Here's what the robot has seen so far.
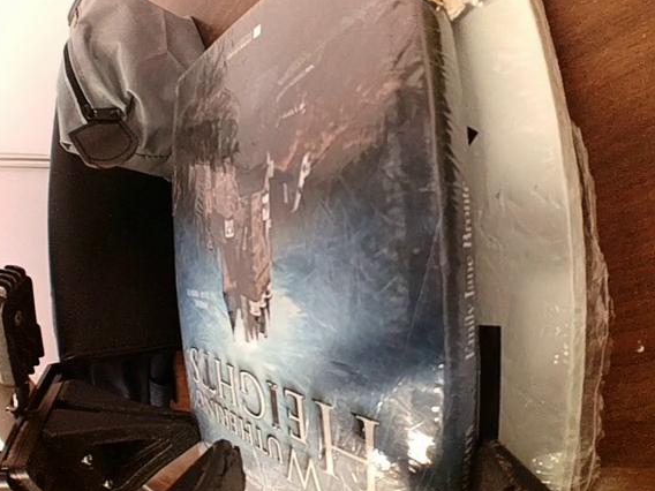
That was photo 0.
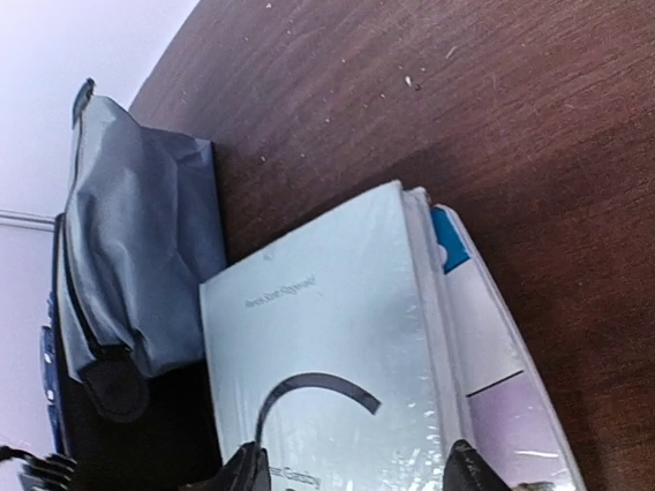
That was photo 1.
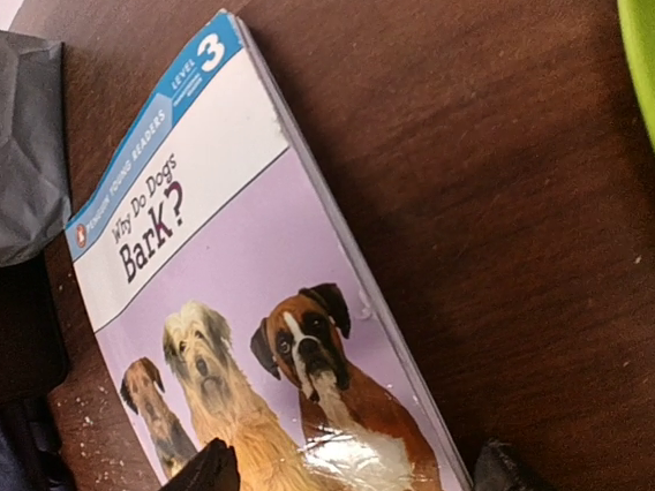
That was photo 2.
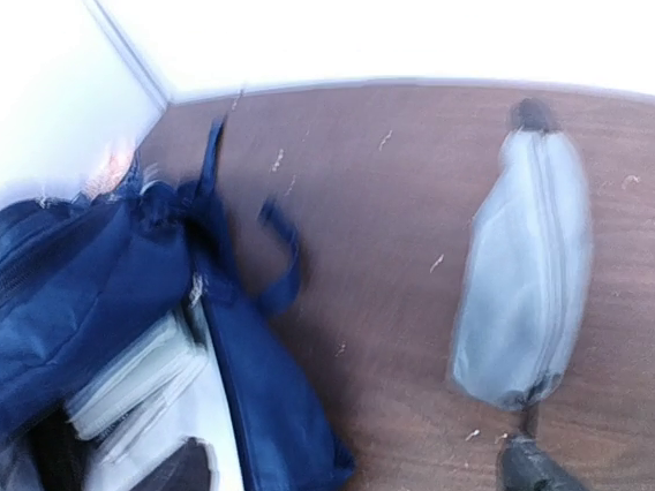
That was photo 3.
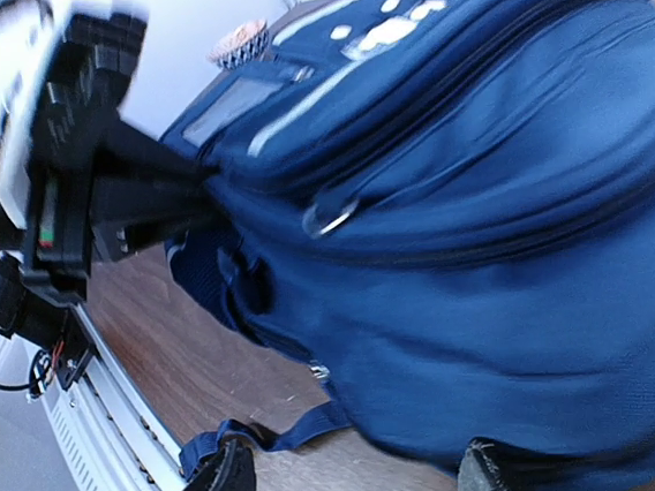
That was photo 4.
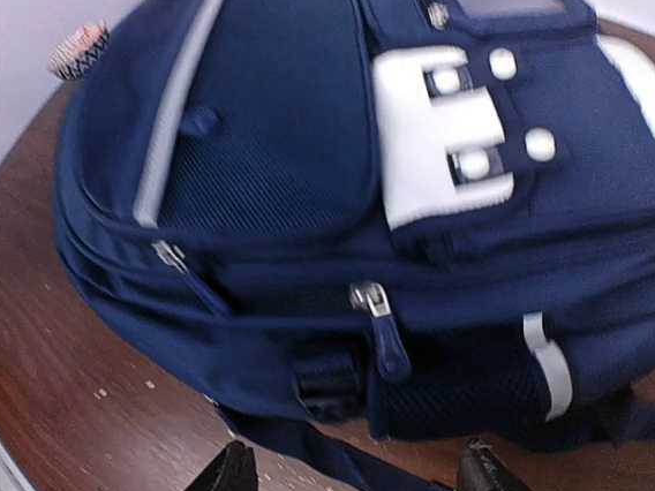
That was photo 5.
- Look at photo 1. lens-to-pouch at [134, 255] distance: 20.0 centimetres
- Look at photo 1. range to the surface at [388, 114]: 16.9 centimetres
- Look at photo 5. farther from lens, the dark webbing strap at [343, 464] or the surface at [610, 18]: the surface at [610, 18]
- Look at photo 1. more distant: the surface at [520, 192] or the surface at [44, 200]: the surface at [44, 200]
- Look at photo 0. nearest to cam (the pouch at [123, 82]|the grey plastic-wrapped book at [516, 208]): the grey plastic-wrapped book
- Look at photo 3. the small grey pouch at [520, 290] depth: 20.8 centimetres
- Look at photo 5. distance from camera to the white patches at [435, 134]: 18.5 centimetres
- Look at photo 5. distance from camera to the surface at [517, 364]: 14.3 centimetres
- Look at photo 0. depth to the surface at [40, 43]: 49.7 centimetres
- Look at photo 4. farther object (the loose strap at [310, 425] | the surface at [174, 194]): the loose strap at [310, 425]
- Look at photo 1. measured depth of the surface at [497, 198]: 12.8 centimetres
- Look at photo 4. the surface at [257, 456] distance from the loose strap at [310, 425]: 4.9 centimetres
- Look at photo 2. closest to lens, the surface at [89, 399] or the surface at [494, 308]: the surface at [494, 308]
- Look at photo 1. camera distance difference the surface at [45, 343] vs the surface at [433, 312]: 38.5 centimetres
